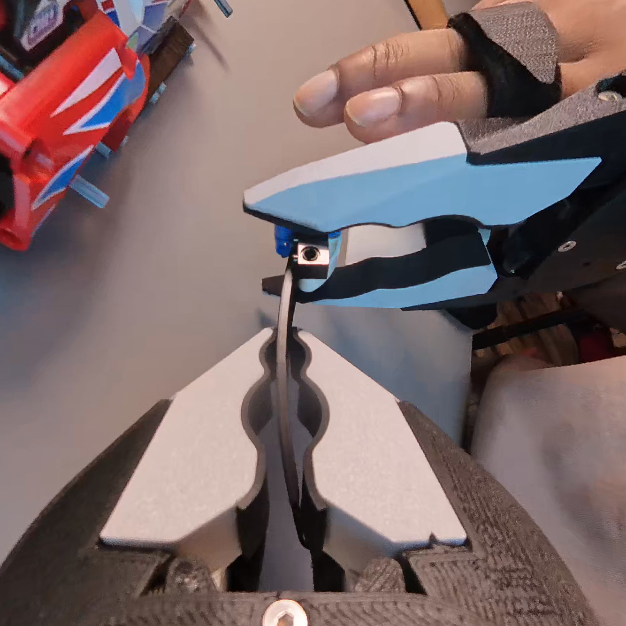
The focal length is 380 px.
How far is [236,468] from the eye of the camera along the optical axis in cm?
7.3

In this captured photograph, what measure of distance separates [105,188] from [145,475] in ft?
0.38

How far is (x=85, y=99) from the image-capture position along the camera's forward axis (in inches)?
3.80

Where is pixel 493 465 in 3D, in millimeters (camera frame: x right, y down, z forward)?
(120, 104, 248)

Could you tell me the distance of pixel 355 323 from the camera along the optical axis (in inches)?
9.19

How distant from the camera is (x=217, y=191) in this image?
7.29 inches

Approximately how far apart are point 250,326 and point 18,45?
11.2 cm

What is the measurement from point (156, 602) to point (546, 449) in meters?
0.27

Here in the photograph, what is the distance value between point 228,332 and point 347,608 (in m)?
0.12

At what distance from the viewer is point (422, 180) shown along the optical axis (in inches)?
4.52

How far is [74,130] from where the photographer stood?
0.305 feet

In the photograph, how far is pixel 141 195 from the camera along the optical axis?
152mm

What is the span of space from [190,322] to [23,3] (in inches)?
3.71

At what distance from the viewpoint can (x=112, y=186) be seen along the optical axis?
0.14m

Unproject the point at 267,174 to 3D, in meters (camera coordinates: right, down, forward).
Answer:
(-0.026, -0.073, 0.218)

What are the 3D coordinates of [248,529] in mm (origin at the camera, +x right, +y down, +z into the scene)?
(-12, 41, 66)

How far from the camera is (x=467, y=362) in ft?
1.11

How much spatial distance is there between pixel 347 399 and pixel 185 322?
0.08m
